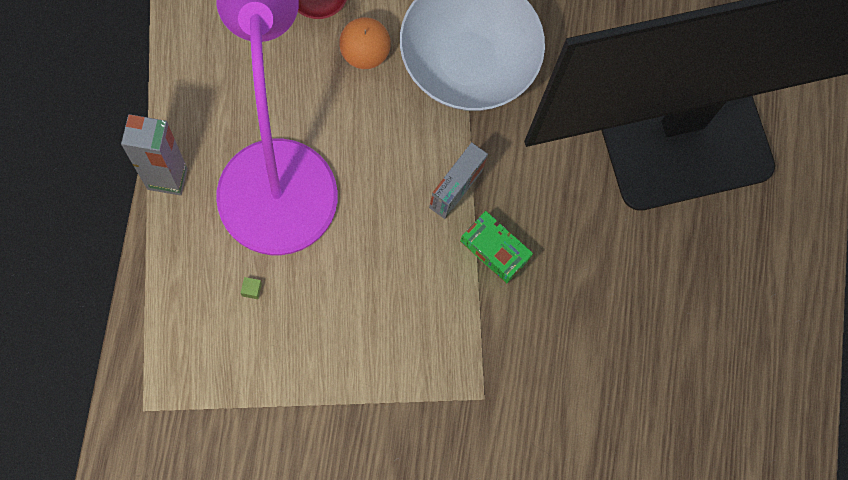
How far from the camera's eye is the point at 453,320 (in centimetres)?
157.6

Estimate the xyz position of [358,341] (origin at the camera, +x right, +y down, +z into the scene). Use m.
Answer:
(-0.085, 0.132, 1.562)

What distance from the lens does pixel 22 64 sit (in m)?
2.320

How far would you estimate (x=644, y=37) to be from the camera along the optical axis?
122.2cm

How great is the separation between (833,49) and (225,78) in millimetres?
788

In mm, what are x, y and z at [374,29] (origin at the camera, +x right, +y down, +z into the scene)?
(-66, -282, 1607)

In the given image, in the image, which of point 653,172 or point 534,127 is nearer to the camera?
point 534,127

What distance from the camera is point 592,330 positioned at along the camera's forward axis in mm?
1585

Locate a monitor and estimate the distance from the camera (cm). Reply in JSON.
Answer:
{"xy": [690, 86], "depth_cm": 142.0}

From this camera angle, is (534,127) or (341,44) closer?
(534,127)

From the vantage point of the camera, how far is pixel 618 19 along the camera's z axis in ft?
5.580

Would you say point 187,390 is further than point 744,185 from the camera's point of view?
No

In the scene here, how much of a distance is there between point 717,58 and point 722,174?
0.326m

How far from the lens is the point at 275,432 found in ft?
5.017

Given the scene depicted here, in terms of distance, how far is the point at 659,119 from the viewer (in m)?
1.655

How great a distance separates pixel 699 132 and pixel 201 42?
697mm

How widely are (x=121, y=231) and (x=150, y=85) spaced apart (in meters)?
0.671

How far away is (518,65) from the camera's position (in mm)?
1653
